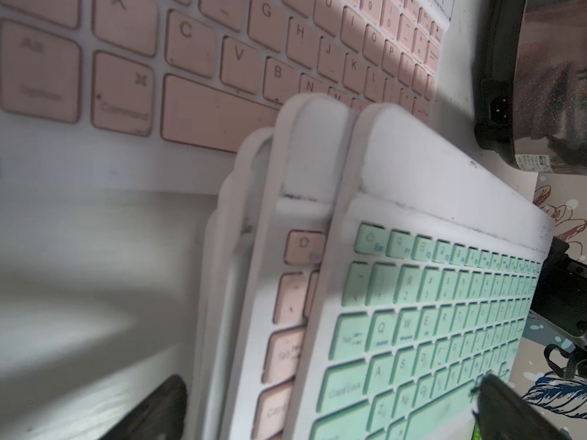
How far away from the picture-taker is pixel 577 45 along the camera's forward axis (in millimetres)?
178

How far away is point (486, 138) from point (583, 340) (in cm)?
17.4

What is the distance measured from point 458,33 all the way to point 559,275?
21.8cm

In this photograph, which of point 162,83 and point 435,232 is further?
point 435,232

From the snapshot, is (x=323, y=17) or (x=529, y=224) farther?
(x=529, y=224)

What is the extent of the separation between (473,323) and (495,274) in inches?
1.26

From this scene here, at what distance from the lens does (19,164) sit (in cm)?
8.0

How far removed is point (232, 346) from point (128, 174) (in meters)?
0.056

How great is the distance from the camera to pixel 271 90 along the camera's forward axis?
0.118m

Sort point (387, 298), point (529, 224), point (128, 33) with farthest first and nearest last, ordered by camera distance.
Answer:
point (529, 224) → point (387, 298) → point (128, 33)

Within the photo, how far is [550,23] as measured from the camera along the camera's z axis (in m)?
0.185

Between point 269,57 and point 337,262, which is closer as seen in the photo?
point 337,262

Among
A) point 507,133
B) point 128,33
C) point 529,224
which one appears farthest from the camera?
point 507,133

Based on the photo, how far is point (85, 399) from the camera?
100 millimetres

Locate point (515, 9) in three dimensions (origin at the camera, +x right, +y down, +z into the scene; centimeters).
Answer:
(16.5, -14.7, 20.1)

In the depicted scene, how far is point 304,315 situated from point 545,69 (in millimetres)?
245

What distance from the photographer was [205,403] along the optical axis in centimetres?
8.7

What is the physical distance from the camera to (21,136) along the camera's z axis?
0.079 metres

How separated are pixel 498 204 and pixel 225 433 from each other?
0.518 ft

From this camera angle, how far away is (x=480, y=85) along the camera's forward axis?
10.09 inches

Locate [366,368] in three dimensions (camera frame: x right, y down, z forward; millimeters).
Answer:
(28, 53, 108)

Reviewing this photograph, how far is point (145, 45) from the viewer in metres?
0.090

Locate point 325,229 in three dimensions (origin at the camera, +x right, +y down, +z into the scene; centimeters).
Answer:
(1.0, 0.3, 8.8)
